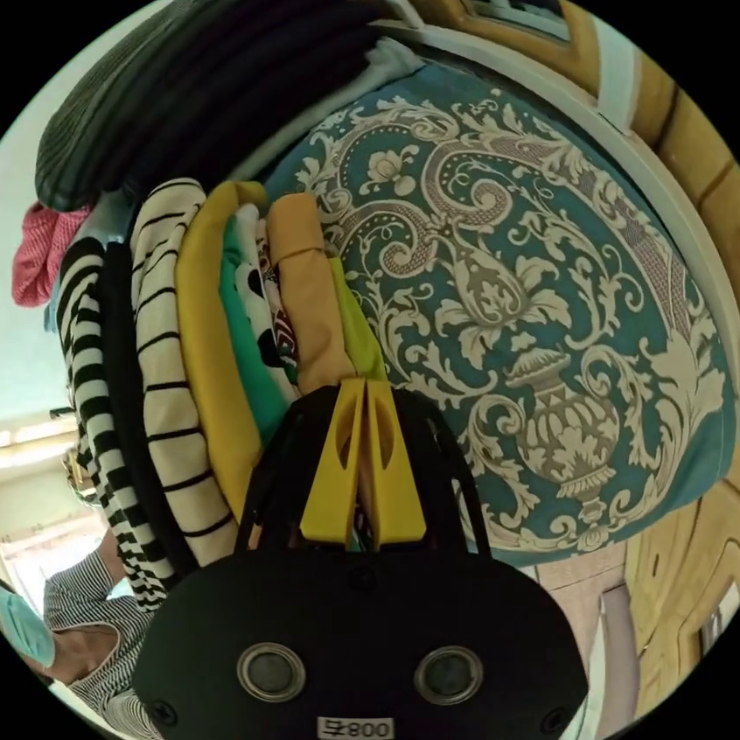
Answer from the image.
Q: Identify whichever of the spot at pixel x=374, y=608 and the spot at pixel x=289, y=324 lies farther from the camera.
A: The spot at pixel x=289, y=324.
Q: From the camera's point of view, how much farther is the spot at pixel x=298, y=302 than the spot at pixel x=540, y=366, in centimeters?
A: ~3.2 cm.
Q: Please report the distance between the lens and the spot at pixel x=344, y=288. (Unit: centimeters)
A: ~19.6 cm.
Q: Is the spot at pixel x=541, y=231 less than 26 cm from the camera? Yes or no?
A: Yes.
